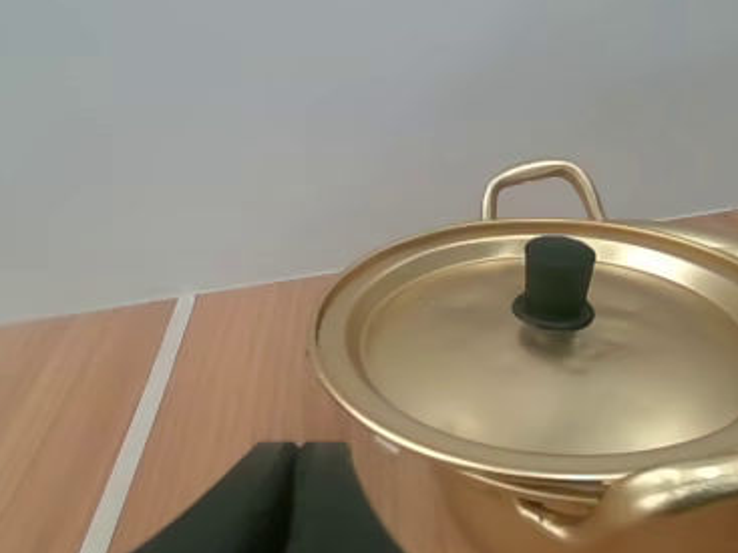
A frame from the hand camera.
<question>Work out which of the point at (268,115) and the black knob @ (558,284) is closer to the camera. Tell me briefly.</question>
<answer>Closer: the black knob @ (558,284)</answer>
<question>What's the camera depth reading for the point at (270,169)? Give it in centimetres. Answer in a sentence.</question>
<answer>That's 46.4 cm.</answer>
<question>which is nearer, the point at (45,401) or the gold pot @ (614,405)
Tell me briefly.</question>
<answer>The gold pot @ (614,405).</answer>
